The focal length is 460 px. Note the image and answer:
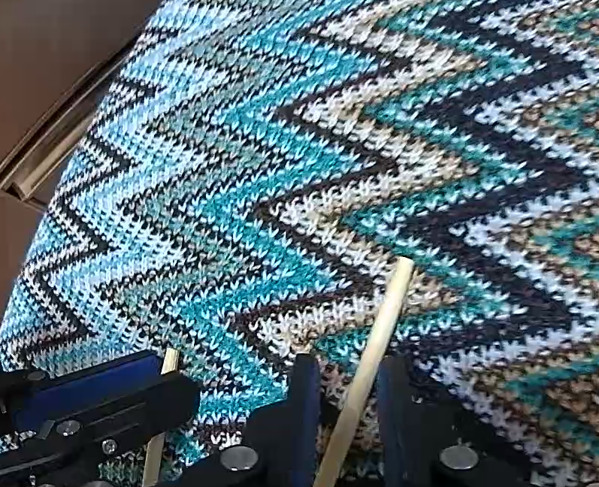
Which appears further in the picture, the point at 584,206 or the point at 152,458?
the point at 152,458

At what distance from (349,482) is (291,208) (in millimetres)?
83

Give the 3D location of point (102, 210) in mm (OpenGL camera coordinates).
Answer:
(-85, 14, -186)

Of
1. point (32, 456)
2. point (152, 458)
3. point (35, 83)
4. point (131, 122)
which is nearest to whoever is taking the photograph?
point (32, 456)

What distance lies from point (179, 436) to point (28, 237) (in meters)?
0.35

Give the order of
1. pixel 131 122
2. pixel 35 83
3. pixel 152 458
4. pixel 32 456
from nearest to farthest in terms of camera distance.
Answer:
pixel 32 456
pixel 152 458
pixel 131 122
pixel 35 83

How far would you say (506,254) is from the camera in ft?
0.37

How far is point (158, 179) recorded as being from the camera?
0.574ft

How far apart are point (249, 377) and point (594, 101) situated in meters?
0.13

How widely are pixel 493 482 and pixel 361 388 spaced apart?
5.5 centimetres

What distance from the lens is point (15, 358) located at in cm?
18.9

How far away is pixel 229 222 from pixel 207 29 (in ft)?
0.33

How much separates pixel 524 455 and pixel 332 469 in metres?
0.05

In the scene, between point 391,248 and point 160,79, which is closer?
point 391,248

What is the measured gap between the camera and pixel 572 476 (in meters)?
0.09

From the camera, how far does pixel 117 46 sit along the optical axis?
29.4 cm

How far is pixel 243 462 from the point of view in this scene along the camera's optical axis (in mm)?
78

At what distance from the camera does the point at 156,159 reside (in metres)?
0.18

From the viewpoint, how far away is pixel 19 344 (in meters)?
0.19

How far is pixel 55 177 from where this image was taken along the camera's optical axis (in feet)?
1.17

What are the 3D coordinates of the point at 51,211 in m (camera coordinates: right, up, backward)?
(-0.123, 0.016, -0.206)

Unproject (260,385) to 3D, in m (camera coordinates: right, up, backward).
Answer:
(-0.012, -0.042, -0.133)

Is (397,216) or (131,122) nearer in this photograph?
(397,216)
